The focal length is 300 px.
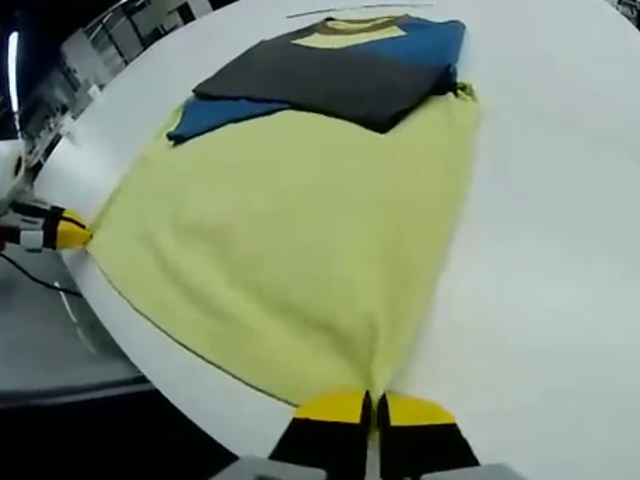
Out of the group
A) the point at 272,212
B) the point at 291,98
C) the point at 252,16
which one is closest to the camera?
the point at 272,212

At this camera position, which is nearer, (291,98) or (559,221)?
(559,221)

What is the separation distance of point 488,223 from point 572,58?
280 millimetres

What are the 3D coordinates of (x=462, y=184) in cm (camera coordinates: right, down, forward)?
(8.0, -3.3, 15.1)

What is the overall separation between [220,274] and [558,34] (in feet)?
1.572

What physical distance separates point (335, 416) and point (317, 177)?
13.9 cm

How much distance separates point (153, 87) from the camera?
53.3 centimetres

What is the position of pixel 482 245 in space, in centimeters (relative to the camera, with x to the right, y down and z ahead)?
(8.0, 0.2, 13.0)

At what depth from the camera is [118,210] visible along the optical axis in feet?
0.882

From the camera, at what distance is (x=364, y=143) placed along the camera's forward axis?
187 mm

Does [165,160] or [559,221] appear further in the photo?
[165,160]

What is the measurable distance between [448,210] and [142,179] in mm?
304

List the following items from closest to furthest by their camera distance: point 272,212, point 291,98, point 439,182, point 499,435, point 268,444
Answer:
1. point 499,435
2. point 268,444
3. point 439,182
4. point 272,212
5. point 291,98

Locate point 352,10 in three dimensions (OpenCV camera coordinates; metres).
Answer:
(0.035, -0.397, 0.395)

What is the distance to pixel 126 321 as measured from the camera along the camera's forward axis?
0.189 m

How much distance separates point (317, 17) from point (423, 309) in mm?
521

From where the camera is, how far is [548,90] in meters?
0.173

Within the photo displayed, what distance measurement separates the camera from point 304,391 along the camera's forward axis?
0.122 metres

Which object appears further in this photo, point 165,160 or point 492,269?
point 165,160

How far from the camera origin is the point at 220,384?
14.0 cm

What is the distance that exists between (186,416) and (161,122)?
0.382 metres

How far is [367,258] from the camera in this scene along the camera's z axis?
14.4 cm

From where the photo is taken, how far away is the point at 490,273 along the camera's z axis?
0.122m
